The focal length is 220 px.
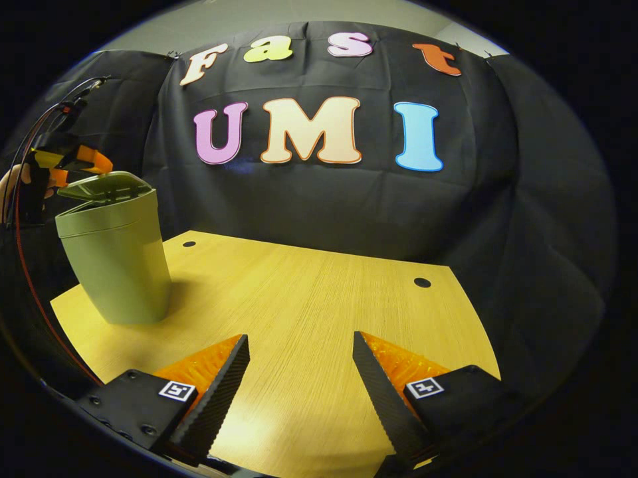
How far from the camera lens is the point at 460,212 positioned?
0.655m

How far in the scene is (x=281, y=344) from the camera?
1.134 feet

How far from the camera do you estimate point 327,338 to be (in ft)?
1.225

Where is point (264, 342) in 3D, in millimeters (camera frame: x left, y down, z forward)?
(95, 211, 346)

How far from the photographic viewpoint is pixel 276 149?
0.723 meters

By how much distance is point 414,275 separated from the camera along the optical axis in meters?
0.649

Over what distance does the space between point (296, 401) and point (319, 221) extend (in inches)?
25.48

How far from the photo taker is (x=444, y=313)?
1.486ft

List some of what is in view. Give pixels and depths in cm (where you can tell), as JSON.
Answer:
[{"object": "bin", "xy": [117, 262], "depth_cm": 25.2}, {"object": "red cable", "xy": [24, 267]}]

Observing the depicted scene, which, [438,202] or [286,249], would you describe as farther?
[286,249]

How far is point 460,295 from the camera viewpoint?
530 millimetres

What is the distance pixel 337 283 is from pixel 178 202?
867 mm

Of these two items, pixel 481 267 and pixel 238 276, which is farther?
pixel 481 267

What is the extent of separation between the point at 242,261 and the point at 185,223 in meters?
0.515

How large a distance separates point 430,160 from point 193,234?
1.018 meters

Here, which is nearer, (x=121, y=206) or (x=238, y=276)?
(x=121, y=206)

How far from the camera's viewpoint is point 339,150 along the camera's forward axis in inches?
26.79

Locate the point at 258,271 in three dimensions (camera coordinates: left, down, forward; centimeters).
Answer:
(17.3, 10.4, 61.1)
